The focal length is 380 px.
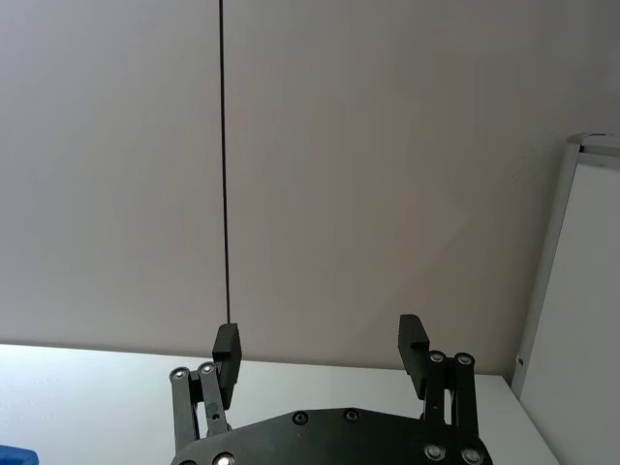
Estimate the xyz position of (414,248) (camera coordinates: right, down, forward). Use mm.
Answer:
(148, 22, 532)

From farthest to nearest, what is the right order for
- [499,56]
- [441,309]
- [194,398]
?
[441,309], [499,56], [194,398]

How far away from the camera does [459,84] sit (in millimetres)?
461

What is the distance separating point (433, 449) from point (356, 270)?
0.45 m

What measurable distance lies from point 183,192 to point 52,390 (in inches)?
12.69

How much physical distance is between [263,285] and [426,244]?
9.49 inches

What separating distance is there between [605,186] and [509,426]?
319 millimetres

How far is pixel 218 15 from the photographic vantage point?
1.505 ft

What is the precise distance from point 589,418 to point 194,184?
54.0cm

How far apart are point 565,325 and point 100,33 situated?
0.67 metres

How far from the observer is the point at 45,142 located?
51.7 centimetres

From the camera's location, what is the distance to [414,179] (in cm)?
50.2

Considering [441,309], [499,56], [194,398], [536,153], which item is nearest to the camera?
[194,398]

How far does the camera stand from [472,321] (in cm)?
56.1

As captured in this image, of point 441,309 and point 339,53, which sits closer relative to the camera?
point 339,53

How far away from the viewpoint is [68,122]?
0.51m

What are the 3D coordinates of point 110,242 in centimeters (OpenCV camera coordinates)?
(-29.0, 1.4, 55.8)

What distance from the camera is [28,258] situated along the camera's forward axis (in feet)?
1.88

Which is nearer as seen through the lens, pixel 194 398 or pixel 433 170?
pixel 194 398

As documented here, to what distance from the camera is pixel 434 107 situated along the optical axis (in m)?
0.47

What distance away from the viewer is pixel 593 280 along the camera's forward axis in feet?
1.32

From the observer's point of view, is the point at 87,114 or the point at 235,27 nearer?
the point at 235,27

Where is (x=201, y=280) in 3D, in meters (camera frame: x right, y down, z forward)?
(-0.159, 0.071, 0.570)
